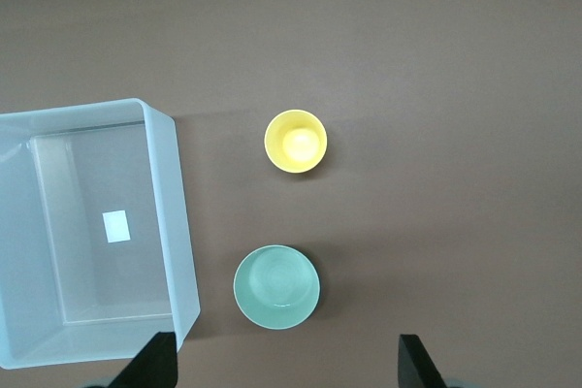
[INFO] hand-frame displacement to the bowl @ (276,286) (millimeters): left 45, then down 105, then forward 391
